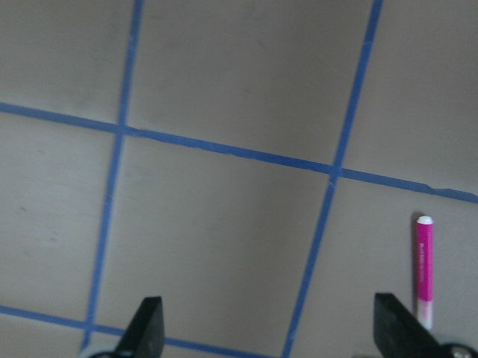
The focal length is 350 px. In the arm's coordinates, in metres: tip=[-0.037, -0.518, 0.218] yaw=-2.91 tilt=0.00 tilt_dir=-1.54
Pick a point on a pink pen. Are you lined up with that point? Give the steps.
Pink pen: pixel (423, 223)
Spot straight below the gripper: (251, 208)
Error right in the picture ≈ 0.193 m
Error up in the picture ≈ -0.021 m
Picture right, in the arm's axes = (cos(yaw), sin(yaw)) = (cos(-2.91), sin(-2.91)) = (-0.973, -0.230)
Picture up, in the arm's axes = (-sin(yaw), cos(yaw)) = (0.230, -0.973)
Move = error right × picture right + error up × picture up = 0.193 × (-0.973, -0.230) + (-0.021) × (0.230, -0.973) = (-0.193, -0.024) m
Target = tip + move = (-0.037, -0.518) + (-0.193, -0.024) = (-0.230, -0.542) m
Distance to move = √((-0.193)² + (-0.024)²) = 0.194 m
Lined up (within 0.02 m)? 0.194 ≥ 0.02, so no
